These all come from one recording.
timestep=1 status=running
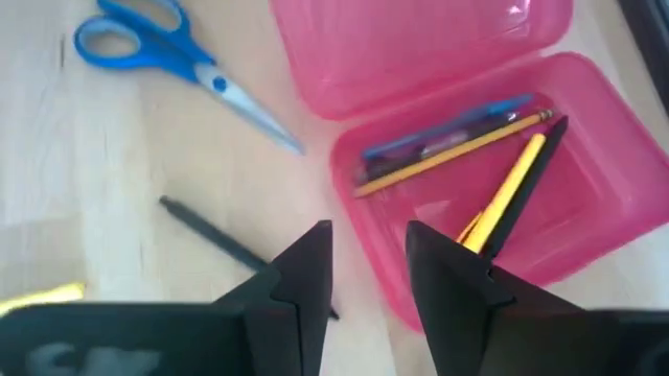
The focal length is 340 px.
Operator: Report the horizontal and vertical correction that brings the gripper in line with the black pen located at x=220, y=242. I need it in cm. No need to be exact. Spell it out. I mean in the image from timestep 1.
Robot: left: nine centimetres and down: six centimetres
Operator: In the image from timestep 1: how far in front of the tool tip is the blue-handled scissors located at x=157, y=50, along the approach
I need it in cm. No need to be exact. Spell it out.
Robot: sixteen centimetres
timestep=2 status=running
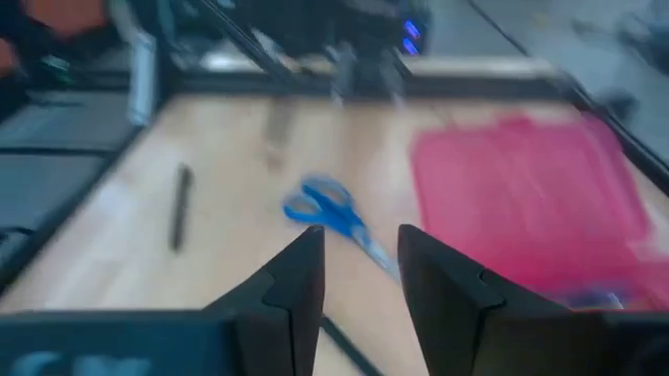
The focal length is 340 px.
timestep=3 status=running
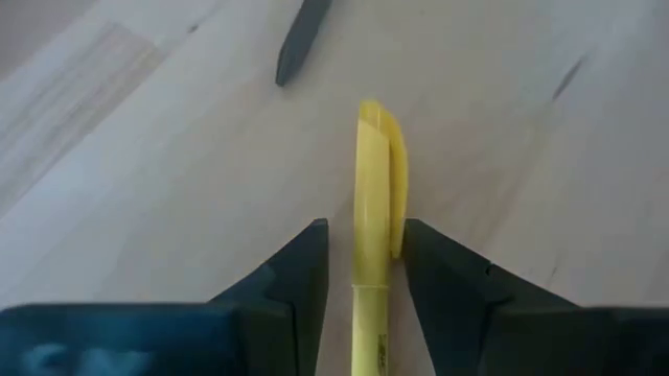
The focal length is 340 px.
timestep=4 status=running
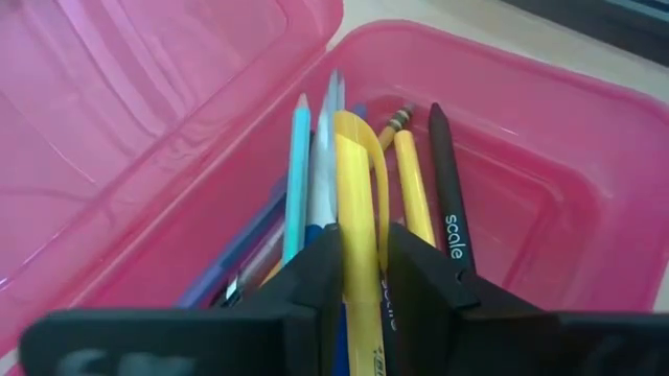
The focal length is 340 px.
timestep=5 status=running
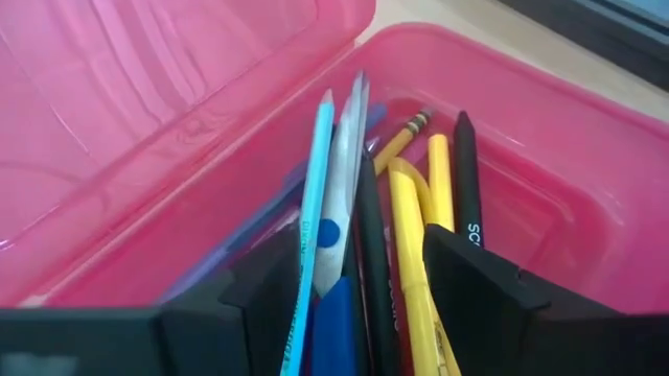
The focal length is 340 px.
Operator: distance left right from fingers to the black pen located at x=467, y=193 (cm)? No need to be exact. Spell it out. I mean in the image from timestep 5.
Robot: right: four centimetres
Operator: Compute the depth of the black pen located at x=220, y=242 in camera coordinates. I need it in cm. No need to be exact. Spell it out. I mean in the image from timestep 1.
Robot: twenty-two centimetres
